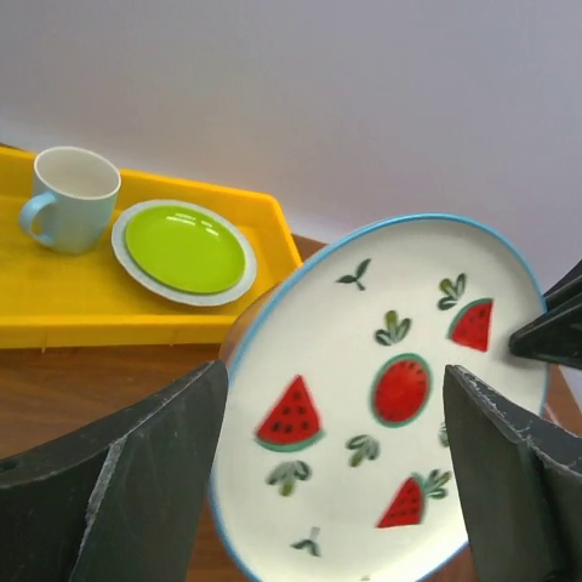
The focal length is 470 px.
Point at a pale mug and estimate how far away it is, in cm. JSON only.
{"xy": [69, 209], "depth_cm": 49.0}
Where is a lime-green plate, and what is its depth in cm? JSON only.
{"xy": [180, 245], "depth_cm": 60.5}
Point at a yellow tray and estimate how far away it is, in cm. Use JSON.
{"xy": [29, 296], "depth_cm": 49.4}
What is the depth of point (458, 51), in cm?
65.6
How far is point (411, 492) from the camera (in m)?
0.263
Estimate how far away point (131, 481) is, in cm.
8.5
